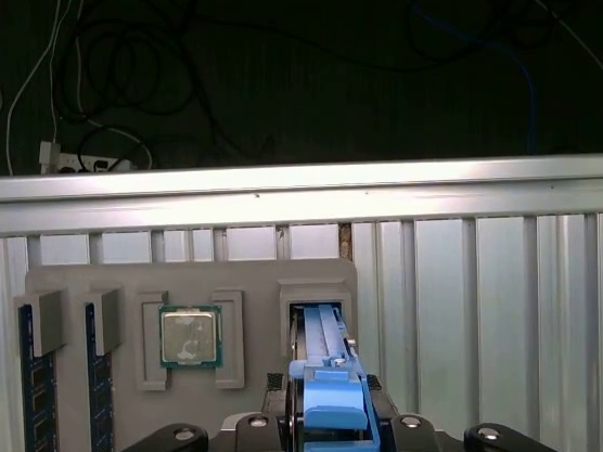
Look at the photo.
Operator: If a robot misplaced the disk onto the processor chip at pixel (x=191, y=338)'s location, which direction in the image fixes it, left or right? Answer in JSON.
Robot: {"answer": "right"}
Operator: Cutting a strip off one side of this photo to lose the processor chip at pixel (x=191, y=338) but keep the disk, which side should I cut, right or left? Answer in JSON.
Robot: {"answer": "left"}
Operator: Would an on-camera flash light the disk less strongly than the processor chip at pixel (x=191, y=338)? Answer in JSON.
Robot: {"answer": "no"}
